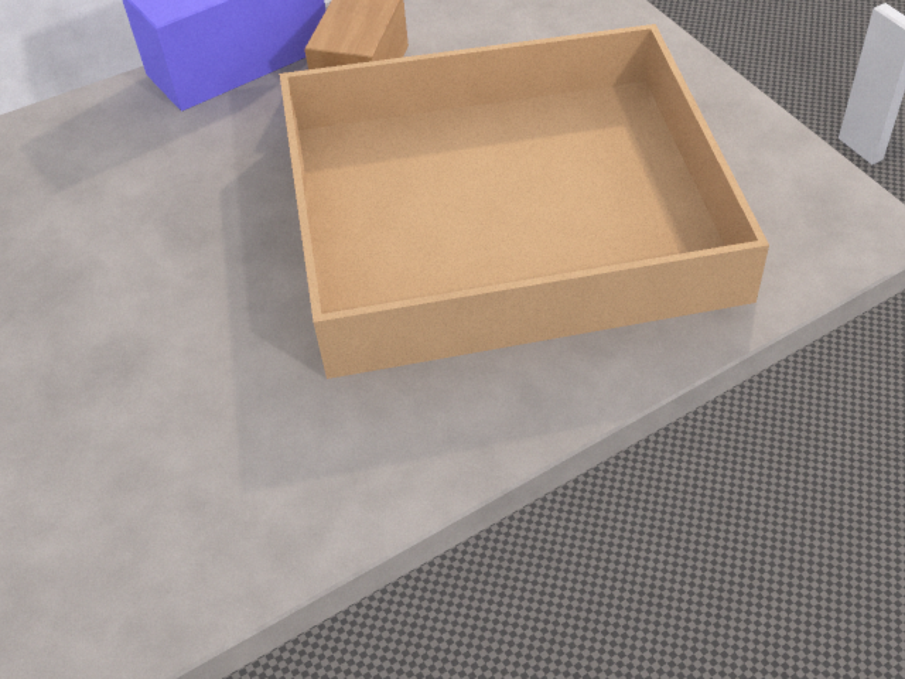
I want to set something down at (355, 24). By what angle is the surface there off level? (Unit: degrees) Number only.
0

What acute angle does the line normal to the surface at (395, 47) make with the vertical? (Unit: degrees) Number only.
90

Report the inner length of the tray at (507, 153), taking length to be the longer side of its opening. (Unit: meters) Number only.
0.28

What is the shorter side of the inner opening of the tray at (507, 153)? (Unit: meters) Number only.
0.24

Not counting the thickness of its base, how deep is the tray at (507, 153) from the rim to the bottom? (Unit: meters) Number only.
0.05

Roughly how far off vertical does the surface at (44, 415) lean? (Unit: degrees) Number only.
90

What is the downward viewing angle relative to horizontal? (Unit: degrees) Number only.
50

